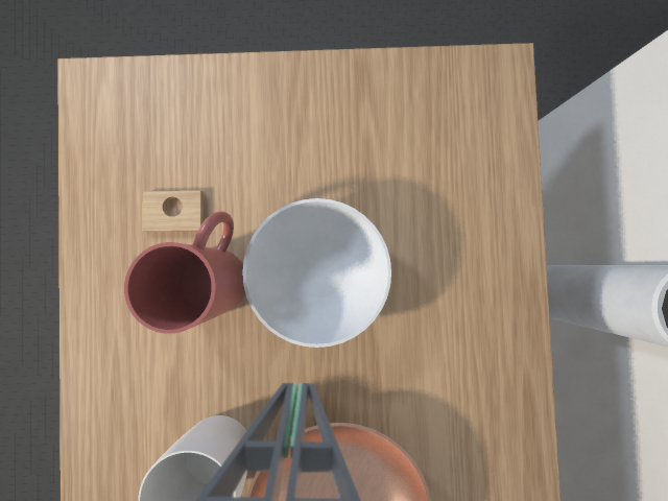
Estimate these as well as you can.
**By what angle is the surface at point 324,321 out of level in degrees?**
Roughly 50 degrees

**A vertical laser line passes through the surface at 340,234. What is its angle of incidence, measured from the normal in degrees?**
Roughly 43 degrees

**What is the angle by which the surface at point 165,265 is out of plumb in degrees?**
Roughly 0 degrees

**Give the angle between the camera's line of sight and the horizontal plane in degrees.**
Roughly 88 degrees

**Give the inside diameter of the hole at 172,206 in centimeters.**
Roughly 2.1 cm

